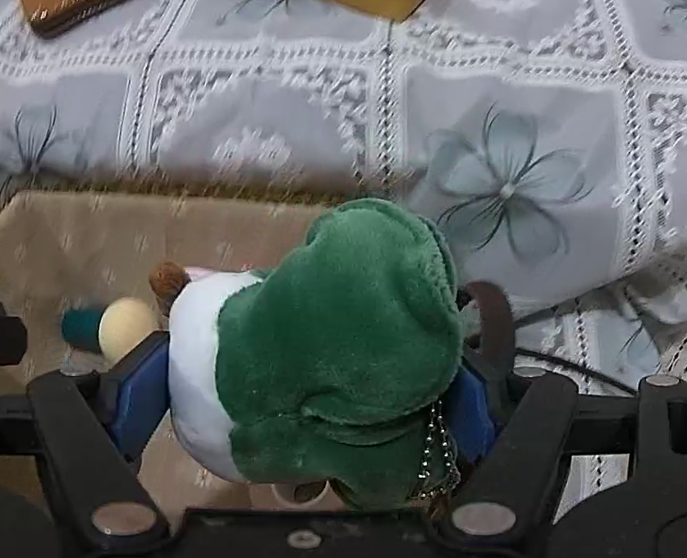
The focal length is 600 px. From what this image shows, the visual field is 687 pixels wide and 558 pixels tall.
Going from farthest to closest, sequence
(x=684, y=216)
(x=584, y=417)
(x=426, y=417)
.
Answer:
(x=684, y=216), (x=426, y=417), (x=584, y=417)

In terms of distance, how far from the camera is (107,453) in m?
0.070

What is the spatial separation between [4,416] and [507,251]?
0.765 feet

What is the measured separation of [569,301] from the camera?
304 mm

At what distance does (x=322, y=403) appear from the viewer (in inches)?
4.29

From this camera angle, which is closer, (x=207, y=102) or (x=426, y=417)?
(x=426, y=417)

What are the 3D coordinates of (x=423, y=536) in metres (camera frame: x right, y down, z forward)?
(0.008, 0.027, 0.059)

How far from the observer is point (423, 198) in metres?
0.277

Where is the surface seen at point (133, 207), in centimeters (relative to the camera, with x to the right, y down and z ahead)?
(-10.6, -3.5, 29.5)

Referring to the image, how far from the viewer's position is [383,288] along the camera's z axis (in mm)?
101

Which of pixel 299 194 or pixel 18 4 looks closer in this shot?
pixel 299 194

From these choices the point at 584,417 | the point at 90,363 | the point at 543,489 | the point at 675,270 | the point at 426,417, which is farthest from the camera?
the point at 90,363

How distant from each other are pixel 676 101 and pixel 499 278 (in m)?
0.124

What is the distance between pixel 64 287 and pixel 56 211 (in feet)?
0.155

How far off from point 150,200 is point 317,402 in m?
0.213

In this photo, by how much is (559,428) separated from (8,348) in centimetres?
17.6

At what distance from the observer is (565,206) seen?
10.10 inches

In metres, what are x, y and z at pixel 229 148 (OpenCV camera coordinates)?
(-0.053, -0.060, 0.279)

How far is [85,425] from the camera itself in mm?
76

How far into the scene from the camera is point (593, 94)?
0.869 feet

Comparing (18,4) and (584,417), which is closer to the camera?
(584,417)

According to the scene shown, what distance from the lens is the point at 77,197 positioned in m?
0.296

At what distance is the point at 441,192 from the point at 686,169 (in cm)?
11.8
